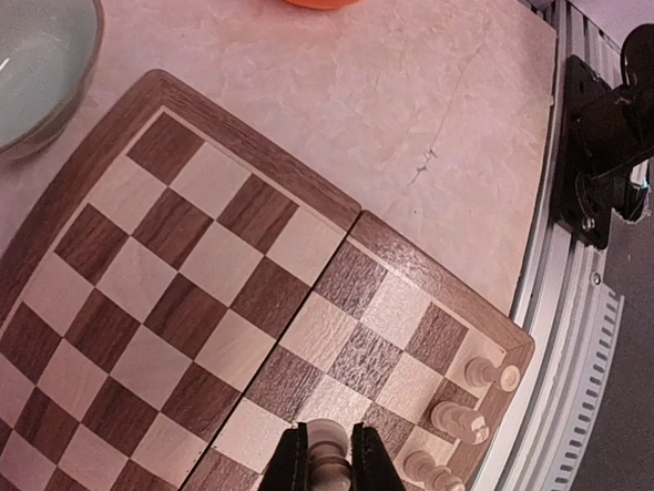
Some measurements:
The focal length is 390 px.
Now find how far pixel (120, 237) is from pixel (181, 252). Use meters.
0.032 m
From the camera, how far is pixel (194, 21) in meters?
0.227 m
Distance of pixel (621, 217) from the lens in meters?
0.298 m
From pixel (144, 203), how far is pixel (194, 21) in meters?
0.141 m
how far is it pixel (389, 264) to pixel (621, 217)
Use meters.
0.267 m
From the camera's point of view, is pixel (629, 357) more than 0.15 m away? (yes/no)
yes
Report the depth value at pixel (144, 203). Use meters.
0.178 m
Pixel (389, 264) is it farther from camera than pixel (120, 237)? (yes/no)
yes
